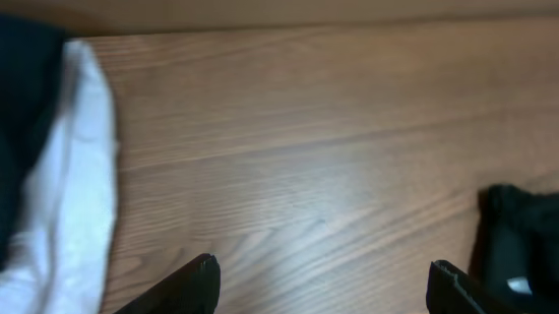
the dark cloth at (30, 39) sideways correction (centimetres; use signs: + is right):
-21.3
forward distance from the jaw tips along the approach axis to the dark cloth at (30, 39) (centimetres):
17.8
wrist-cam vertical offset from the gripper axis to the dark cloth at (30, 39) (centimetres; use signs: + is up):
4.4
